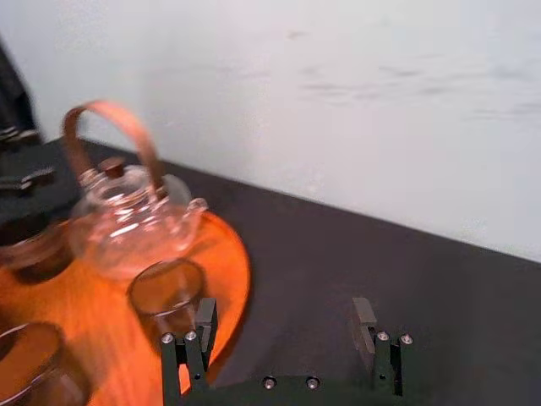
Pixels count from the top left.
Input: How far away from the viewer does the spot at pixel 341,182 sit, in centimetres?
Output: That's 45.5 centimetres.
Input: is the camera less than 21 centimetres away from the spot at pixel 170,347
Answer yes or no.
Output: Yes.
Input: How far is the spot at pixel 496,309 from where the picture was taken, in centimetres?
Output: 30.3 centimetres from the camera.
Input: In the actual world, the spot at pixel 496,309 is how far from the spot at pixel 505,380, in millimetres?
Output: Roughly 72 millimetres.
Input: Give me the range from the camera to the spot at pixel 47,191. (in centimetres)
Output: About 59.6 centimetres from the camera.
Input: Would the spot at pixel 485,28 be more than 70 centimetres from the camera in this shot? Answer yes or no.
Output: No.
